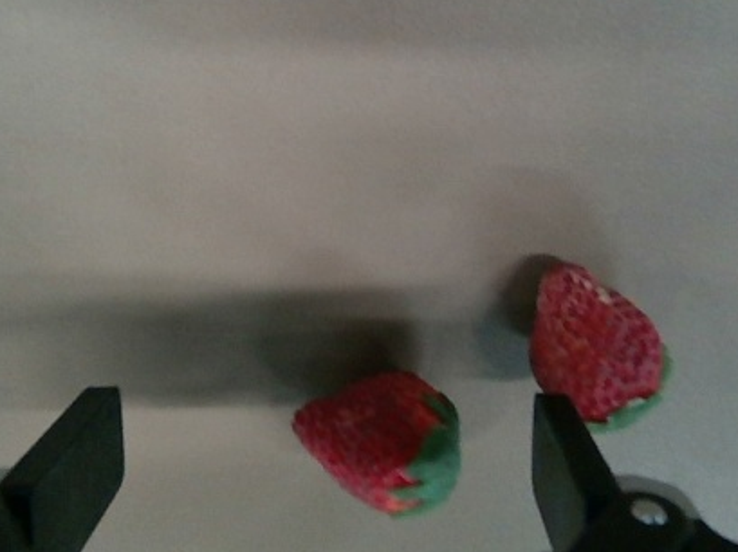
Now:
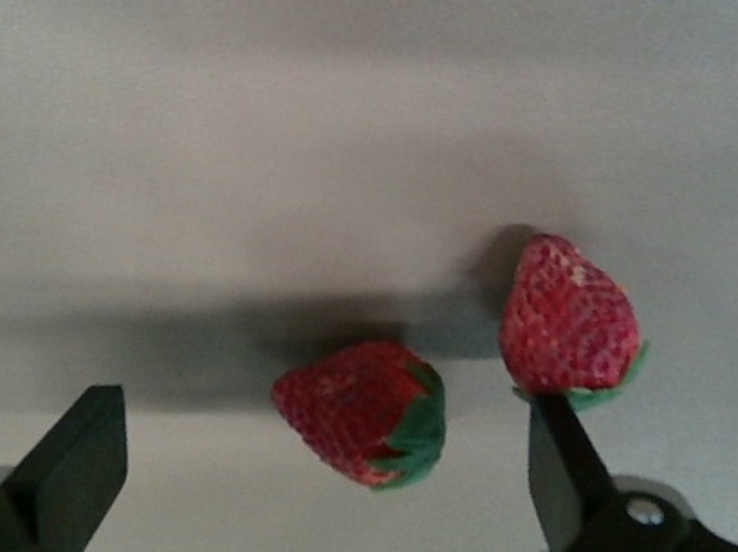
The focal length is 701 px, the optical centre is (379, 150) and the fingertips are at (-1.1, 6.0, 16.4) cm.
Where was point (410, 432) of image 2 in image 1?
[428, 462]
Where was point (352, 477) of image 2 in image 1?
[372, 505]
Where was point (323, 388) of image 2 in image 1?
[343, 420]
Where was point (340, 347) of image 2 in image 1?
[356, 373]
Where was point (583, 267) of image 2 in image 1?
[606, 289]
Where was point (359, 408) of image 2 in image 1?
[379, 440]
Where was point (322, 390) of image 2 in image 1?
[342, 422]
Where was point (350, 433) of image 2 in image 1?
[371, 465]
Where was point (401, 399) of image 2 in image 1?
[418, 430]
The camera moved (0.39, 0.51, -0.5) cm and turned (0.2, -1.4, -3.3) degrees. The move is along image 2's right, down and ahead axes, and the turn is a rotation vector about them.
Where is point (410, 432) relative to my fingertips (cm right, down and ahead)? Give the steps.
Same point in image 1: (428, 462)
Lens distortion: small
With the camera's turn undone = (428, 462) rotated by (-0.2, 1.4, 3.3) degrees = (427, 468)
Parallax in y = 468 − 432 = 36 px
Pixels from centre = 468 − 150 = 318 px
Depth = (focal length × move down − pixels from centre × move ahead) / parallax = (701 × 0.51 − 318 × (-0.5)) / 36 = (357.51 − (-159)) / 36 = 516.51 / 36 = 14.3 cm
Right of the camera = (x − centre x) × depth / focal length = (410 − 379) × 14.3 / 701 = 0.6 cm
Down from the camera = (y − centre y) × depth / focal length = (432 − 150) × 14.3 / 701 = 5.8 cm
From the fingertips = (right, down, depth) − fingertips = (0.6, 5.8, 14.3) − (-1.1, 6.0, 16.4) = (1.7, -0.2, -2.1) cm
Would closing now pinch that exact spot? yes
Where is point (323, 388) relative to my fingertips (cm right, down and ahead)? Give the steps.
Same point in image 1: (343, 420)
Lens distortion: small
With the camera's turn undone = (343, 420) rotated by (-0.2, 1.4, 3.3) degrees = (345, 420)
Parallax in y = 420 − 388 = 32 px
Pixels from centre = 420 − 150 = 270 px
Depth = (focal length × move down − pixels from centre × move ahead) / parallax = (701 × 0.51 − 270 × (-0.5)) / 32 = (357.51 − (-135)) / 32 = 492.51 / 32 = 15.4 cm
Right of the camera = (x − centre x) × depth / focal length = (323 − 379) × 15.4 / 701 = -1.2 cm
Down from the camera = (y − centre y) × depth / focal length = (388 − 150) × 15.4 / 701 = 5.2 cm
From the fingertips = (right, down, depth) − fingertips = (-1.2, 5.2, 15.4) − (-1.1, 6.0, 16.4) = (-0.1, -0.8, -1.0) cm
Would closing now pinch that exact spot? yes
